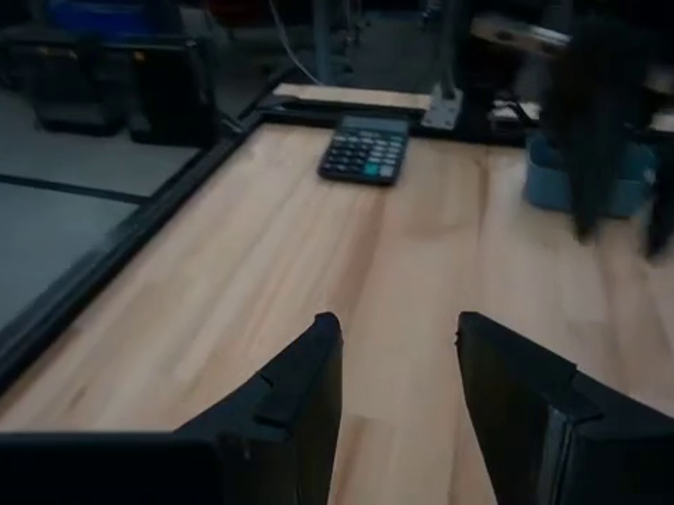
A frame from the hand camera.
Checking: how far is the calculator at 365,146 from my camera right now?
1) 67.9 cm
2) 145.4 cm
1
Of the two, the spot at pixel 157,180 and the spot at pixel 653,84, which is closest to the camera?
1) the spot at pixel 653,84
2) the spot at pixel 157,180
1
How far apart are the spot at pixel 100,61 and the calculator at 365,146 in real space, point to point?
1) 126.6 cm
2) 241.0 cm
3) 34.9 cm
4) 66.5 cm
2
Using depth, how far is the spot at pixel 125,233 from the spot at pixel 256,400?
1) 166.5 cm
2) 79.9 cm
3) 55.3 cm
4) 115.3 cm
3
Can you tell how far the spot at pixel 256,400 is from the camera?
1) 6.6 cm
2) 3.3 cm
3) 4.6 cm
1
need distance the spot at pixel 604,376 to the spot at pixel 653,84
1) 29.4 cm
2) 121.1 cm
3) 75.5 cm
4) 47.1 cm
1
